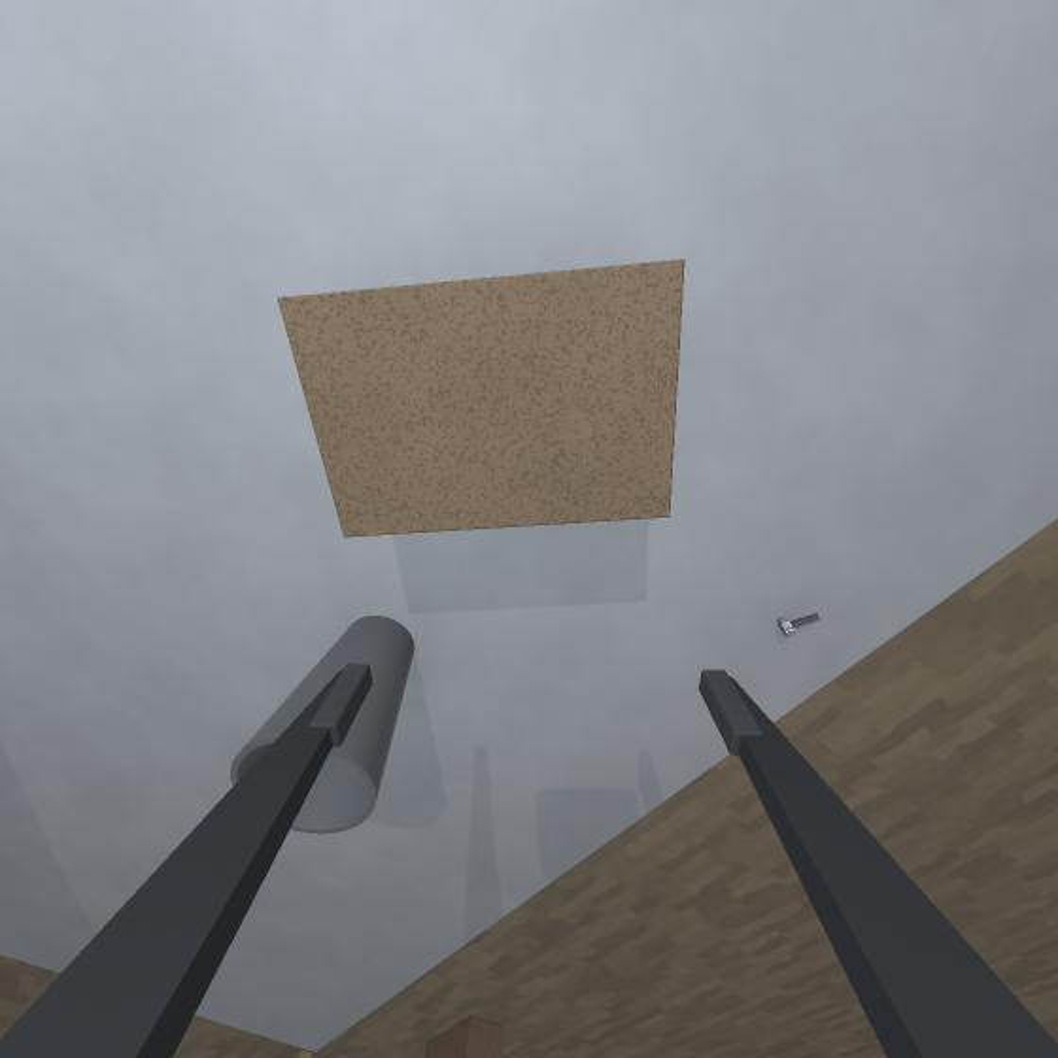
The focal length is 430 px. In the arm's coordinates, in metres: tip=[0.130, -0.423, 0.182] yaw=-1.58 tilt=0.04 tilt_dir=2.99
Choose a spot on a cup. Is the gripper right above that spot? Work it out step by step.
Cup: pixel (367, 735)
Where the gripper would land: (538, 499)
Gap right in the image: about -0.077 m
Gap up in the image: about -0.087 m
Image right, in the arm's axes = (cos(yaw), sin(yaw)) = (cos(-1.58), sin(-1.58)) = (-0.009, -1.000)
Image up, in the arm's axes = (-sin(yaw), cos(yaw)) = (1.000, -0.009)
Move = gap right * image right + gap up * image up = -0.077 * (-0.009, -1.000) + (-0.087) * (1.000, -0.009) = (-0.086, 0.078) m
Target = tip + move = (0.130, -0.423) + (-0.086, 0.078) = (0.044, -0.345) m
Distance to move = sqrt((-0.086)^2 + 0.078^2) = 0.116 m
Lined up (within 0.02 m)? 0.116 >= 0.02, so no
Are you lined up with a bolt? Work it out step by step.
Bolt: pixel (798, 622)
Where the gripper would land: (538, 499)
Gap right in the image: about 0.161 m
Gap up in the image: about -0.074 m
Image right, in the arm's axes = (cos(yaw), sin(yaw)) = (cos(-1.58), sin(-1.58)) = (-0.009, -1.000)
Image up, in the arm's axes = (-sin(yaw), cos(yaw)) = (1.000, -0.009)
Move = gap right * image right + gap up * image up = 0.161 * (-0.009, -1.000) + (-0.074) * (1.000, -0.009) = (-0.075, -0.160) m
Target = tip + move = (0.130, -0.423) + (-0.075, -0.160) = (0.055, -0.583) m
Distance to move = sqrt((-0.075)^2 + (-0.160)^2) = 0.177 m
Lined up (within 0.02 m)? 0.177 >= 0.02, so no
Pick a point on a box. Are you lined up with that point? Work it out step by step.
Box: pixel (494, 397)
Where the gripper would land: (538, 499)
Gap right in the image: about -0.017 m
Gap up in the image: about 0.064 m
Image right, in the arm's axes = (cos(yaw), sin(yaw)) = (cos(-1.58), sin(-1.58)) = (-0.009, -1.000)
Image up, in the arm's axes = (-sin(yaw), cos(yaw)) = (1.000, -0.009)
Move = gap right * image right + gap up * image up = -0.017 * (-0.009, -1.000) + 0.064 * (1.000, -0.009) = (0.064, 0.016) m
Target = tip + move = (0.130, -0.423) + (0.064, 0.016) = (0.194, -0.407) m
Distance to move = sqrt(0.064^2 + 0.016^2) = 0.066 m
Lined up (within 0.02 m)? 0.066 >= 0.02, so no
